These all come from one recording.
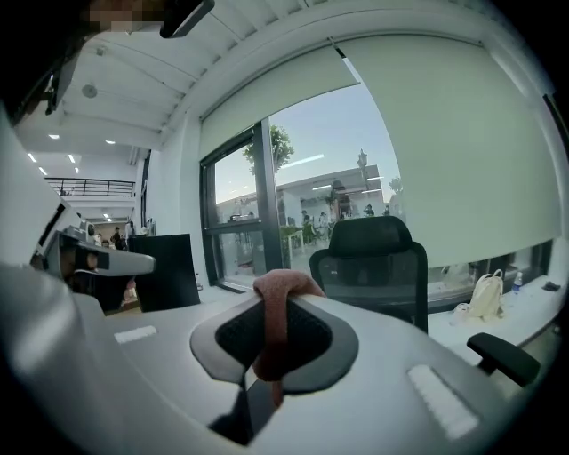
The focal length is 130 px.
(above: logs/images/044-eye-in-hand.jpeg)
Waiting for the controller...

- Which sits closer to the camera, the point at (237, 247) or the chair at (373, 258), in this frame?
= chair at (373, 258)
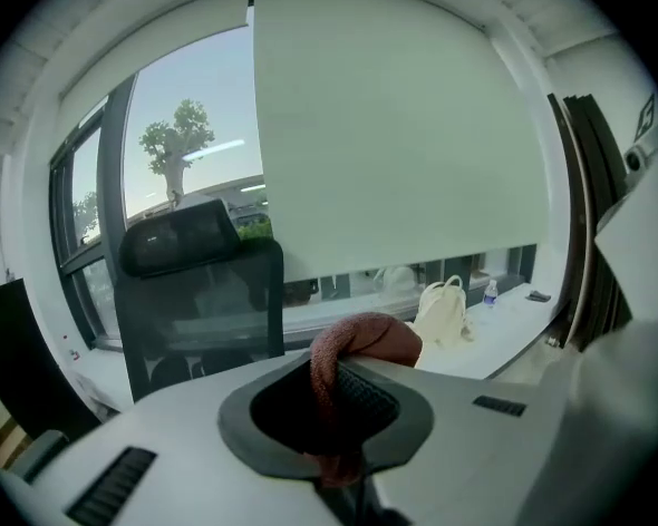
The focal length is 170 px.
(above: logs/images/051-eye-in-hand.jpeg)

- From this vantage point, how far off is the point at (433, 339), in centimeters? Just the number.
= 63.1
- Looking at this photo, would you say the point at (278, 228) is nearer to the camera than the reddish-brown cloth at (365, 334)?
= No
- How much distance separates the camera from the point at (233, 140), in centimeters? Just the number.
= 46.1
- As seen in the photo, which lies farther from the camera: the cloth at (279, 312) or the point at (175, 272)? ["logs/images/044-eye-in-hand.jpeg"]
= point at (175, 272)
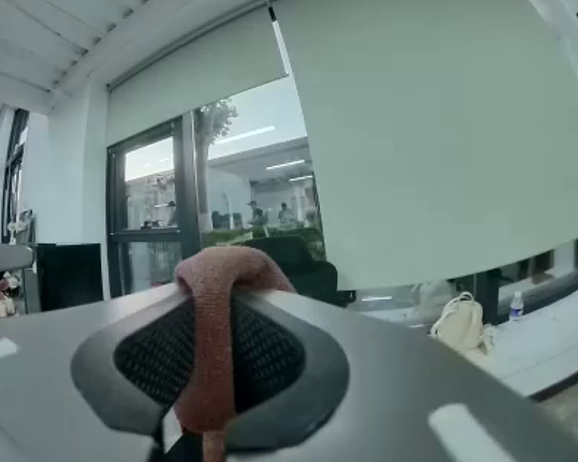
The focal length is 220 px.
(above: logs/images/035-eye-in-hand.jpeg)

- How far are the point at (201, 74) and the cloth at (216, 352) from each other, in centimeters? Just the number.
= 165.1
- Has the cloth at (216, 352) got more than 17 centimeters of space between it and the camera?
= No
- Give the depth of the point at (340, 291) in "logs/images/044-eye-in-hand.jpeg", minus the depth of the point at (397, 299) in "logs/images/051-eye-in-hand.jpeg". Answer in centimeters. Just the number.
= -43.5
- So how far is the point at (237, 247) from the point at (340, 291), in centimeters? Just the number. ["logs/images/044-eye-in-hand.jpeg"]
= 108.3
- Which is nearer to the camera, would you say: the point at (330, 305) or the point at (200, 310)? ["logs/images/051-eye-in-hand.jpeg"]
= point at (200, 310)
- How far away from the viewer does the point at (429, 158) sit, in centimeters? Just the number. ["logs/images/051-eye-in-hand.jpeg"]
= 51.7
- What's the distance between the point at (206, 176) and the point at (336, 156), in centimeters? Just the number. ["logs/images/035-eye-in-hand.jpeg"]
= 80.9
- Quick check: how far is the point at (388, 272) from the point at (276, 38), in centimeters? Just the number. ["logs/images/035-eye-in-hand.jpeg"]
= 143.4
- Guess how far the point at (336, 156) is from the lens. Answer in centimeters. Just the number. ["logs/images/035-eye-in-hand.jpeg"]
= 107.5
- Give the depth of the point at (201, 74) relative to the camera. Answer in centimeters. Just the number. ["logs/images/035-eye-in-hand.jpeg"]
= 118.3
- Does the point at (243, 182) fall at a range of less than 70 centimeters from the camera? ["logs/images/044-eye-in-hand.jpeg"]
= No
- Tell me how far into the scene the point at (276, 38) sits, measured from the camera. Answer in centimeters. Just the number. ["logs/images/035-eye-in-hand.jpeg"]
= 105.4
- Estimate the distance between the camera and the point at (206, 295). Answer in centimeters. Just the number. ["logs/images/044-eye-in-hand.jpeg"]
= 117.8
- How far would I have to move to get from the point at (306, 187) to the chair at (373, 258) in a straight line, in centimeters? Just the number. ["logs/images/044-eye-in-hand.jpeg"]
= 57.6
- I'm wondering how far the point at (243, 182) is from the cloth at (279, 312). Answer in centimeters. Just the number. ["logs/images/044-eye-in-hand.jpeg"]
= 121.8
